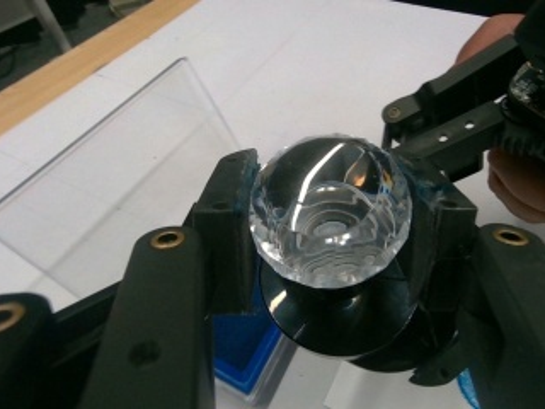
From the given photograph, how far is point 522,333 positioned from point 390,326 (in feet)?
0.14

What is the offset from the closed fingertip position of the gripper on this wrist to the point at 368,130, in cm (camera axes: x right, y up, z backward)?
(6.8, 5.8, -20.0)

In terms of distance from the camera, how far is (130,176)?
217 millimetres

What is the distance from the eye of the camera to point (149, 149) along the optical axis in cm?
22.1

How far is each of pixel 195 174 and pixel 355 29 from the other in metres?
0.27

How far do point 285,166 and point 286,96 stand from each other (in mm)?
268

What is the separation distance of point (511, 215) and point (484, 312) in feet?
0.69

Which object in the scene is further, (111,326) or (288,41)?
(288,41)

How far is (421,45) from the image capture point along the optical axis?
38.3 cm

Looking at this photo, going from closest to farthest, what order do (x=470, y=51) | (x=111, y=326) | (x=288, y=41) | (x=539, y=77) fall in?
(x=111, y=326), (x=539, y=77), (x=470, y=51), (x=288, y=41)

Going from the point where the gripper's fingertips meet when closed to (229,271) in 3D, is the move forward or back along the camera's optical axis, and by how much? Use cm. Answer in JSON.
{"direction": "back", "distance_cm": 2.0}

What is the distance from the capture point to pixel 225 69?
0.38m

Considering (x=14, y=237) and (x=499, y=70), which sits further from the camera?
(x=14, y=237)

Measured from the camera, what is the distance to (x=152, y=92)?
21.5 centimetres

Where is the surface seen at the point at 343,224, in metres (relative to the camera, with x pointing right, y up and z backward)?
(0.017, -0.005, -0.085)

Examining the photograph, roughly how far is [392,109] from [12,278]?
0.830 ft

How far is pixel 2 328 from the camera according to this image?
6.0 cm

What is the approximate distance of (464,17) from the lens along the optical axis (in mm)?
414

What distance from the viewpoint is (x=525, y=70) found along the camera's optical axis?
12.2cm

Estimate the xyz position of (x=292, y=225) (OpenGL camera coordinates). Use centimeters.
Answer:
(0.5, -0.5, -8.7)

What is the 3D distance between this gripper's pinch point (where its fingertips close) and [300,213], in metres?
0.02

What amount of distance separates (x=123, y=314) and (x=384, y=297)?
0.07 m

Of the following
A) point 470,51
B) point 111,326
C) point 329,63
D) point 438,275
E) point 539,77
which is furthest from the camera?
point 329,63

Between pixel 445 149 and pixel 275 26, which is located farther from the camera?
pixel 275 26

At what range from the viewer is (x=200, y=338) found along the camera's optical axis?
0.06 meters

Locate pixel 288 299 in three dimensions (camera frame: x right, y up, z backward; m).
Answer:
(0.005, -0.026, -0.102)

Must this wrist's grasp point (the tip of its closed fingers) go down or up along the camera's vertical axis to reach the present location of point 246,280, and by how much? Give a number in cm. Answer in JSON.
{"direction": "down", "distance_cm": 2.3}
